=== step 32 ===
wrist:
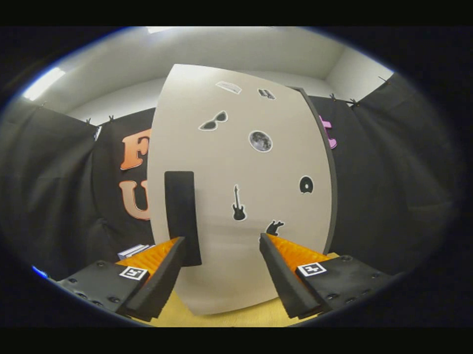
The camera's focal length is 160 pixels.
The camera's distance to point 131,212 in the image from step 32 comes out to 33.9 in.
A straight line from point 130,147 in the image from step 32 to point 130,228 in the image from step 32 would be 25.4 in long.
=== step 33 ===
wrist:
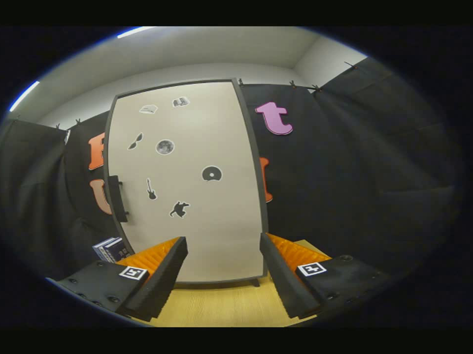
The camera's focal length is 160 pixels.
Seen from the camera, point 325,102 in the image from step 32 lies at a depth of 34.0 in.
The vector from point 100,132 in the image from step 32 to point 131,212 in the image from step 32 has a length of 35.0 in.
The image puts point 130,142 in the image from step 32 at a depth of 36.5 in.
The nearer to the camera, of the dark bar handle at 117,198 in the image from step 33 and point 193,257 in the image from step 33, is the dark bar handle at 117,198 in the image from step 33.
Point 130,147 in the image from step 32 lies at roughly 36.4 in from the camera.
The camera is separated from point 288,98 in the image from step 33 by 37.5 in.
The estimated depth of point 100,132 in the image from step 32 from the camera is 38.9 in.
